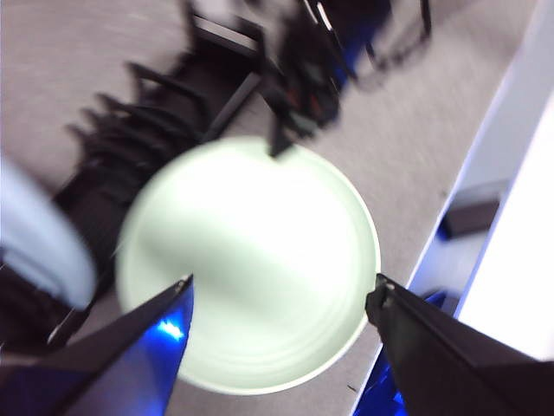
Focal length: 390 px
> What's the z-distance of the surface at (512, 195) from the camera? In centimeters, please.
Close to 40.9 centimeters.
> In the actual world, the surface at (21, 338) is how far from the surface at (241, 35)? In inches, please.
Somewhere around 15.5 inches.
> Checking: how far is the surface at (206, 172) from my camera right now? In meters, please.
Looks like 0.332 meters.
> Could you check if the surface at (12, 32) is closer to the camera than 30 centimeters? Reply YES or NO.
NO
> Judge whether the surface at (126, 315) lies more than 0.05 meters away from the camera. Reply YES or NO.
YES
